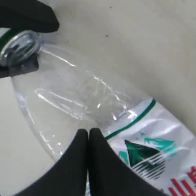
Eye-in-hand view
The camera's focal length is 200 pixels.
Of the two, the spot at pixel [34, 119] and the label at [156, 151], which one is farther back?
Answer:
The spot at pixel [34, 119]
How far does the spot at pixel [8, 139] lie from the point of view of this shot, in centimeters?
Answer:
22.2 cm
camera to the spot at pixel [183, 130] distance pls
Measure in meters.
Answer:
0.119 m
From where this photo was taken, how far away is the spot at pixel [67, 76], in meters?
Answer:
0.151 m
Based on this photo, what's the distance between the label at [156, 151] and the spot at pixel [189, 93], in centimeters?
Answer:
3.8 cm
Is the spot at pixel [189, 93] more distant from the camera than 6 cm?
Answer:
Yes
